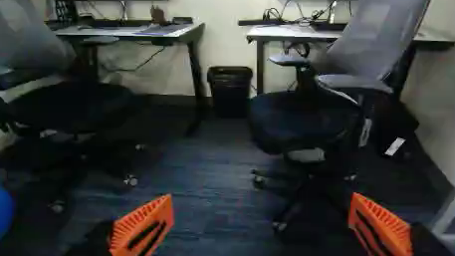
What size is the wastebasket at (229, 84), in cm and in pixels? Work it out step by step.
Real span ≈ 44.6 cm
Endpoints: (229, 67), (229, 118)
Apparent span = 118 − 67 = 51 px
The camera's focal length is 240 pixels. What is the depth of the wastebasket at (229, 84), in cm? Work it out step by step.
Depth = focal length × real span ÷ apparent span = 240 × 44.6 ÷ 51 = 209.9 cm
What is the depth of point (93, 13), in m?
2.048
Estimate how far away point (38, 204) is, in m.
1.319
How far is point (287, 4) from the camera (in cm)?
184.1
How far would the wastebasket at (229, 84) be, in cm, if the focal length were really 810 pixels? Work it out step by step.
Depth = focal length × real span ÷ apparent span = 810 × 44.6 ÷ 51 = 708.4 cm
